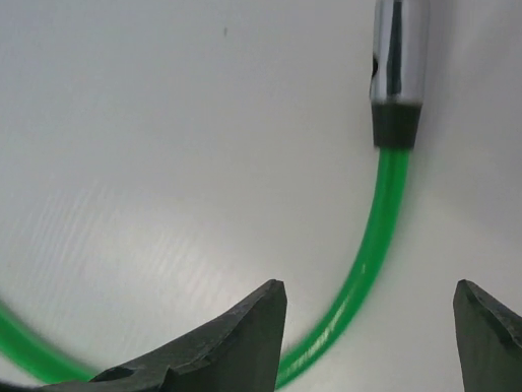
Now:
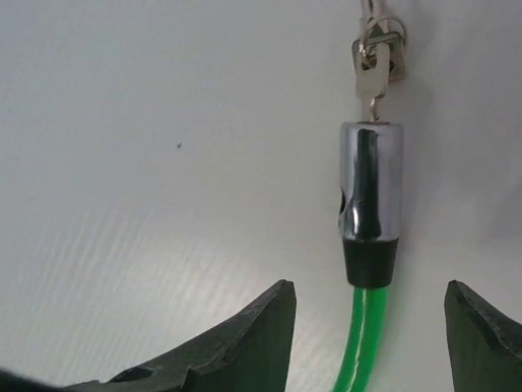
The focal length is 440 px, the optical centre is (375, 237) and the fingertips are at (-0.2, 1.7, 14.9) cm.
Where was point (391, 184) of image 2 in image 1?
[419, 47]
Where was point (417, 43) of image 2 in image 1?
out of view
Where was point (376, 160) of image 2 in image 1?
[405, 24]
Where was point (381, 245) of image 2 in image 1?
[405, 109]
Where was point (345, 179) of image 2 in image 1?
[378, 43]
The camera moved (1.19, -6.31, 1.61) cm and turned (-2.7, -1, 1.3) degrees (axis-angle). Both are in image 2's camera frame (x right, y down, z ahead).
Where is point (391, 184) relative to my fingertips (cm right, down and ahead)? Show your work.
Same point in image 1: (419, 47)
Lens distortion: small
Corrected for the turn = (419, 47) rotated by (2.7, 1, -1.3) degrees = (423, 20)
Disparity in y = 20 - 184 = -164 px
Pixels from centre = 20 - 237 = -217 px
Depth = (focal length * move down - pixels from centre * move ahead) / disparity = (440 * (-6.31) - (-217) * 1.61) / (-164) = (-2776.4 - (-349.37)) / (-164) = -2427.03 / (-164) = 14.8 cm
Right of the camera = (x - centre x) * depth / focal length = (391 - 375) * 14.8 / 440 = 0.5 cm
Down from the camera = (y - centre y) * depth / focal length = (184 - 237) * 14.8 / 440 = -1.8 cm
From the fingertips = (right, down, depth) - fingertips = (0.5, -1.8, 14.8) - (-0.2, 1.7, 14.9) = (0.7, -3.5, -0.1) cm
Between the fingers? no
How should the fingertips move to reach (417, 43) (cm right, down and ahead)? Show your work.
Same point in image 1: out of view, so can't triangulate
Depth ~ 14.8 cm
Right of the camera = (x - centre x) * depth / focal length = (417 - 375) * 14.8 / 440 = 1.4 cm
Down from the camera = (y - centre y) * depth / focal length = (43 - 237) * 14.8 / 440 = -6.5 cm
From the fingertips = (right, down, depth) - fingertips = (1.4, -6.5, 14.8) - (-0.2, 1.7, 14.9) = (1.6, -8.2, -0.1) cm
Between the fingers? no
